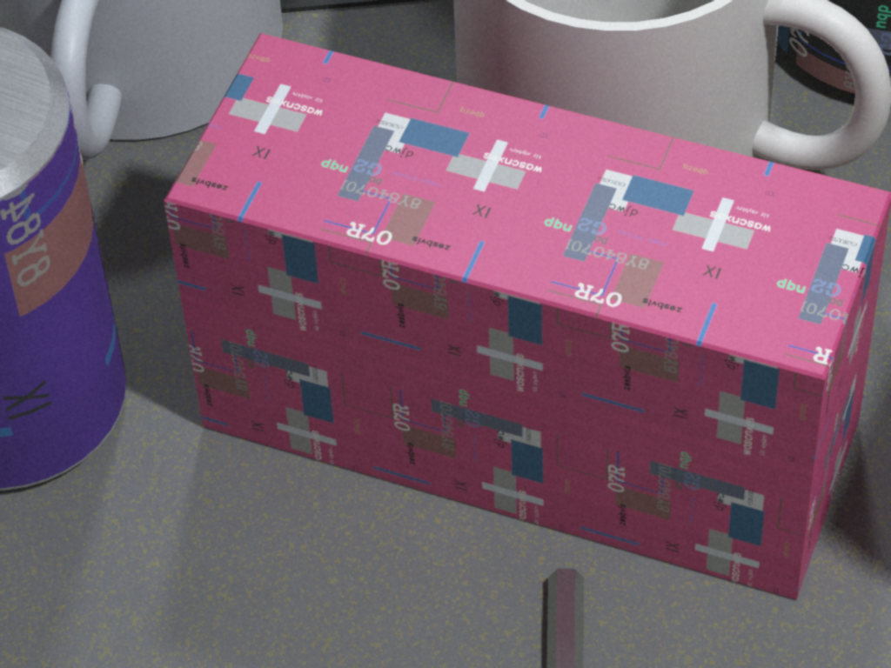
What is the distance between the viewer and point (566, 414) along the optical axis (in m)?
0.692

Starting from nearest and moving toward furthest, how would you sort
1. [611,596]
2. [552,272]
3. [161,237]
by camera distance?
[552,272] < [611,596] < [161,237]

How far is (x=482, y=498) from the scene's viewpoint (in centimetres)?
73.6

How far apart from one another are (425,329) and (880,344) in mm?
153

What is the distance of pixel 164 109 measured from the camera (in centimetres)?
81.6

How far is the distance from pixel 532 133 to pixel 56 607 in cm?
17.9

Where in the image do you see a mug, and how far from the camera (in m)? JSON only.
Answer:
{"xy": [143, 58], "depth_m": 0.798}

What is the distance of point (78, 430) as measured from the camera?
73.9cm

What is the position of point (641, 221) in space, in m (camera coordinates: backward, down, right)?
(-0.674, -0.028, 0.048)

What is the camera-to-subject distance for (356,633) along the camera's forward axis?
71.7cm

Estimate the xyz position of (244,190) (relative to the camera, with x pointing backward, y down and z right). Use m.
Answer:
(-0.684, -0.036, -0.050)

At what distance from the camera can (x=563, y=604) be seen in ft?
2.334

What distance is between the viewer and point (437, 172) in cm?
68.6

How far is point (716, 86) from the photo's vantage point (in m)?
0.747

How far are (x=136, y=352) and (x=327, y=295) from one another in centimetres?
10.6

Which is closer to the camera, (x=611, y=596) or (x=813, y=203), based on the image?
(x=813, y=203)

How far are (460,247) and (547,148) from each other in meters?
0.039

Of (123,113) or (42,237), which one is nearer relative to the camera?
(42,237)
